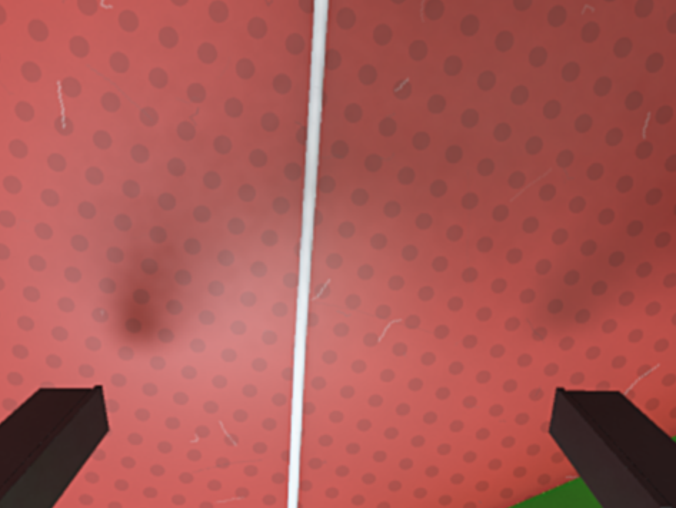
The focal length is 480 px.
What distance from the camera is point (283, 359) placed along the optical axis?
5.45 inches

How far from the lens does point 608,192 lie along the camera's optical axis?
13.1 centimetres

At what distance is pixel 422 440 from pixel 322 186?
0.09 m

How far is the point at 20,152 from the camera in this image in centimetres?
11.9

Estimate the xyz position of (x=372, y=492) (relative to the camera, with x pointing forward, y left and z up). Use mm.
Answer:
(153, -11, -80)

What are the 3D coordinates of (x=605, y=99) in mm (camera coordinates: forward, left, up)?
(125, -67, 38)

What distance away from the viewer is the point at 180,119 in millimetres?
119

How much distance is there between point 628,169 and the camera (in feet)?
0.43

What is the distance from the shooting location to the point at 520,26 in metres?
0.12

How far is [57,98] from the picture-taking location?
4.57 inches

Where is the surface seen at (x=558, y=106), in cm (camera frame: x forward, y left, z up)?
(12.4, -5.5, 3.7)

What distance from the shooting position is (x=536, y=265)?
0.14 metres

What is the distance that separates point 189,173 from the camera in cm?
12.3
